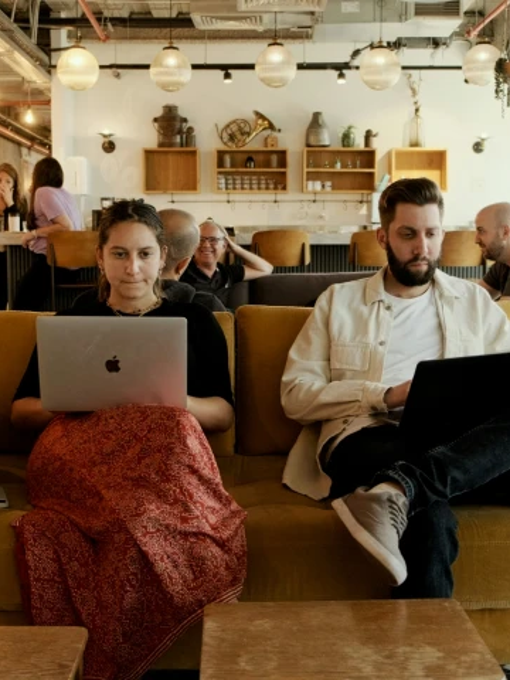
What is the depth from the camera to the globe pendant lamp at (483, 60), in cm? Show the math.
Edge pixels: (481, 40), (481, 85)
True size parallel to the image plane ~ 34.0 cm
Apparent size = 85 - 40 = 45 px
Focal length ~ 860 px
Distance from the camera = focal length * true size / apparent size = 860 * 34.0 / 45 = 649.8 cm
